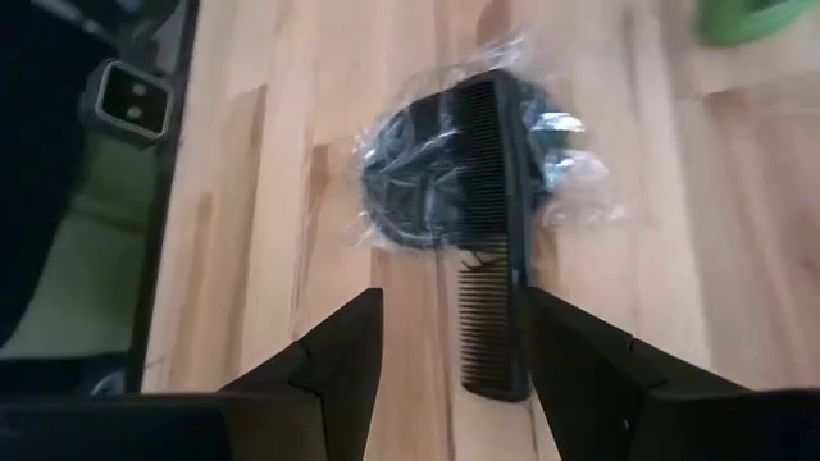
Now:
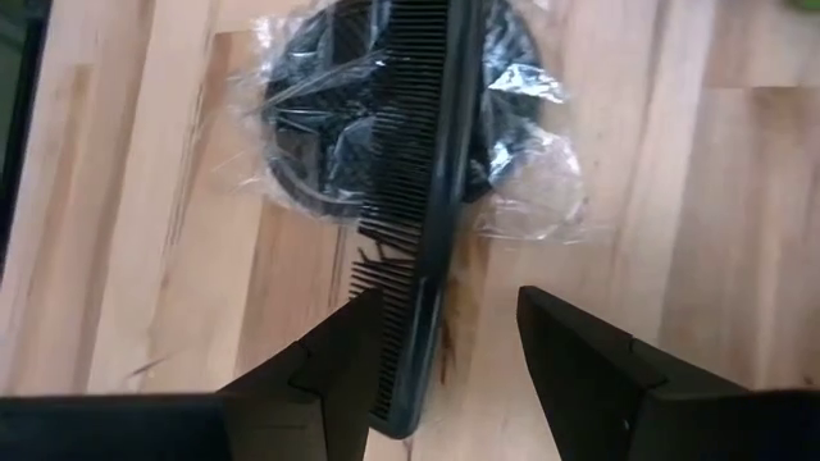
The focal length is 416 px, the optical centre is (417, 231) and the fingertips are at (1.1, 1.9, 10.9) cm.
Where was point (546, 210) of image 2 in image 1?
[591, 202]
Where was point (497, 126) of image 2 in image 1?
[544, 154]
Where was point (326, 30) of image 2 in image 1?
[406, 123]
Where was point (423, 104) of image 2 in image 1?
[490, 150]
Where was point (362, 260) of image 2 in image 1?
[465, 268]
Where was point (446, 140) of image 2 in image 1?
[511, 170]
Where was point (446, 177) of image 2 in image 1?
[516, 194]
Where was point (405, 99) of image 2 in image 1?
[476, 150]
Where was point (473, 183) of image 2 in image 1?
[536, 193]
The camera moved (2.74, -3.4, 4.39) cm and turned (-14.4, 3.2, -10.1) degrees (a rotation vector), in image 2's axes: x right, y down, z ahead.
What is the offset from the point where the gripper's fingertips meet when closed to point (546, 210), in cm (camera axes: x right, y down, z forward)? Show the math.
Match in image 1: (591, 202)
Lens distortion: small
Without the rotation = (591, 202) rotated by (14.4, -3.2, 10.1) degrees = (582, 126)
Parallax in y = 126 − 210 = -84 px
Pixels from centre = 126 − 231 = -105 px
Depth = (focal length × move down − pixels from centre × move ahead) / parallax = (416 × (-3.4) − (-105) × 4.39) / (-84) = (-1414.4 − (-460.95)) / (-84) = -953.45 / (-84) = 11.4 cm
Right of the camera = (x − centre x) × depth / focal length = (546 − 417) × 11.4 / 416 = 3.5 cm
Down from the camera = (y − centre y) × depth / focal length = (210 − 231) × 11.4 / 416 = -0.6 cm
Offset = (right, down, depth) − fingertips = (3.5, -0.6, 11.4) − (1.1, 1.9, 10.9) = (2.4, -2.5, 0.5) cm
Would the fingertips close on that exact spot? no
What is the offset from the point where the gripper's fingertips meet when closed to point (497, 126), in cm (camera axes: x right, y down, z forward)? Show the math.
Match in image 1: (544, 154)
Lens distortion: small
Without the rotation = (544, 154) rotated by (14.4, -3.2, 10.1) degrees = (549, 65)
Parallax in y = 65 − 126 = -61 px
Pixels from centre = 65 − 231 = -166 px
Depth = (focal length × move down − pixels from centre × move ahead) / parallax = (416 × (-3.4) − (-166) × 4.39) / (-61) = (-1414.4 − (-728.74)) / (-61) = -685.66 / (-61) = 11.2 cm
Right of the camera = (x − centre x) × depth / focal length = (497 − 417) × 11.2 / 416 = 2.2 cm
Down from the camera = (y − centre y) × depth / focal length = (126 − 231) × 11.2 / 416 = -2.8 cm
Offset = (right, down, depth) − fingertips = (2.2, -2.8, 11.2) − (1.1, 1.9, 10.9) = (1.1, -4.7, 0.3) cm
Would the fingertips close on that exact spot? no
